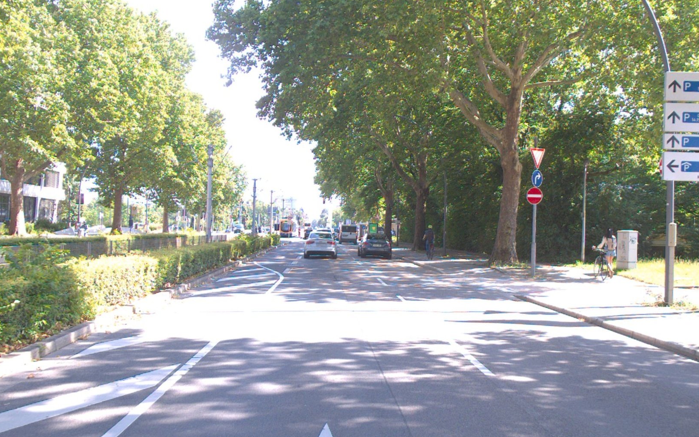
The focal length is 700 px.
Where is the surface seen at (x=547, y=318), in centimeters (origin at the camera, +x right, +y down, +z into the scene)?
(383, 185, 1345)

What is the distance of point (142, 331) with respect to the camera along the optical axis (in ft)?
34.5

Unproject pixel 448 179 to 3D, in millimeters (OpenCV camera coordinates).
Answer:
(6329, -2388, 44507)

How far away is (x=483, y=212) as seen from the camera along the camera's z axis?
47.6 metres

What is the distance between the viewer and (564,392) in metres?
6.99

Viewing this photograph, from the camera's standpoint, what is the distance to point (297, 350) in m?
8.96

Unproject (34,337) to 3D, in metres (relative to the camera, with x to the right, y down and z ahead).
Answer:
(-4.02, 1.44, 8.83)

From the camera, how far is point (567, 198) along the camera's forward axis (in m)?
34.5

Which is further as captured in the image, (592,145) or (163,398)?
(592,145)

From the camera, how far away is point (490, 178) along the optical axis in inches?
1622

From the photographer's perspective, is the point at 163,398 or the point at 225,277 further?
the point at 225,277

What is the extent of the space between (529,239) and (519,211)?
1.73 m

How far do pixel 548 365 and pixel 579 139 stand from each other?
2580cm

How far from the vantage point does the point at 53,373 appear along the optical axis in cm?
751

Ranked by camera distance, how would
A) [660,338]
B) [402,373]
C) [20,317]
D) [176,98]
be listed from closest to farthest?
[402,373] → [20,317] → [660,338] → [176,98]

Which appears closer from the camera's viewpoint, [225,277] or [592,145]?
[225,277]

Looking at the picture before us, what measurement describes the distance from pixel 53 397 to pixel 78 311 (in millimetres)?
4193

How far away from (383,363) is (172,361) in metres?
2.48

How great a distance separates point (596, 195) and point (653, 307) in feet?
69.2

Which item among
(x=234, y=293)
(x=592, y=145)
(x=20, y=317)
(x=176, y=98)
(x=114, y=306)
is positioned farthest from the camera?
(x=176, y=98)

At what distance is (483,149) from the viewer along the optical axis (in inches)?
1445

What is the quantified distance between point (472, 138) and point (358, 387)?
34220 mm

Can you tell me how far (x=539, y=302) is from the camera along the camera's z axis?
1625cm
